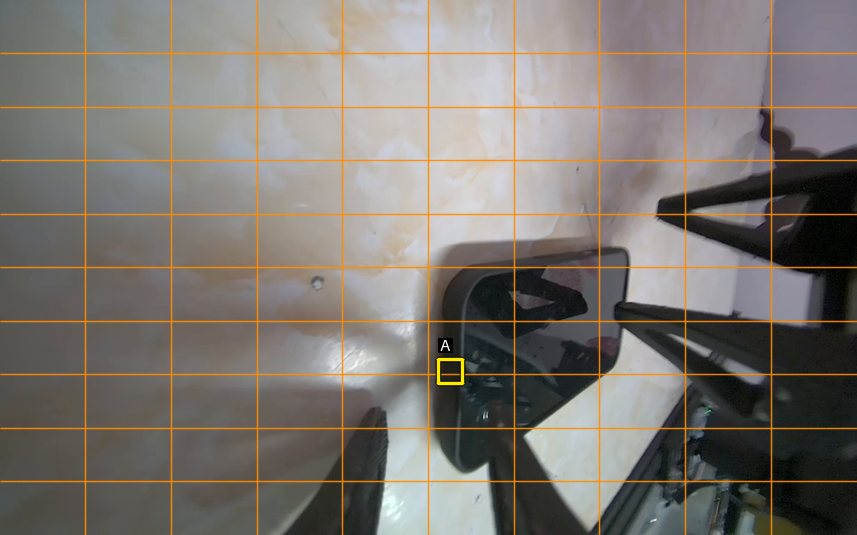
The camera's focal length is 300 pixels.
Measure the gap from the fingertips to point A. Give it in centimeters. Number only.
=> 1.9
